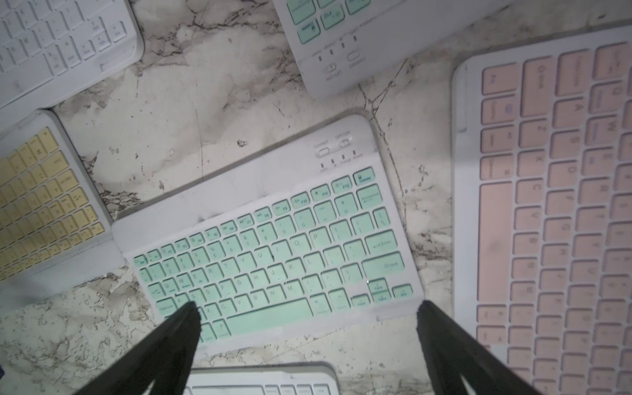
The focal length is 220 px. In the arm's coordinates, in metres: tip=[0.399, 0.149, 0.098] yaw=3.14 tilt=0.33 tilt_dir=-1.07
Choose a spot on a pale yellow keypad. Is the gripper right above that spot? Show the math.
Pale yellow keypad: pixel (49, 218)
Where the gripper would land: (328, 240)
Offset right in the picture: about -0.287 m
Offset up in the picture: about 0.002 m
Picture right, in the arm's axes = (cos(yaw), sin(yaw)) = (cos(3.14), sin(3.14)) = (-1.000, 0.002)
Picture up, in the arm's axes = (-sin(yaw), cos(yaw)) = (-0.002, -1.000)
Move = offset right * picture right + offset up * picture up = -0.287 * (-1.000, 0.002) + 0.002 * (-0.002, -1.000) = (0.287, -0.003) m
Goal = tip + move = (0.399, 0.149) + (0.287, -0.003) = (0.686, 0.146) m
Distance to move = sqrt(0.287^2 + (-0.003)^2) = 0.287 m
Lined up (within 0.02 m)? 0.287 >= 0.02, so no
